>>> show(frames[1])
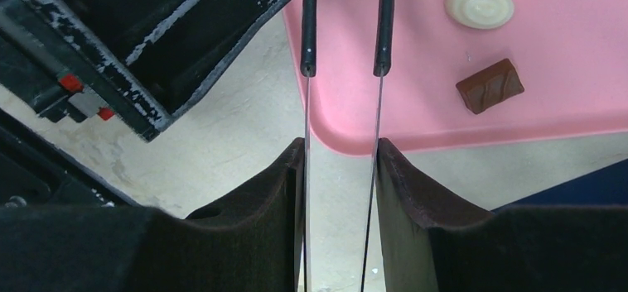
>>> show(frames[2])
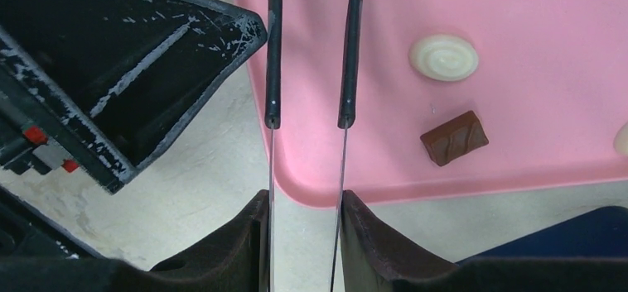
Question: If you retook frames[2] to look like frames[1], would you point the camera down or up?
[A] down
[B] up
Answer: [A] down

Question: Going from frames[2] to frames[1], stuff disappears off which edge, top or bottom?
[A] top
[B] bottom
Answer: [A] top

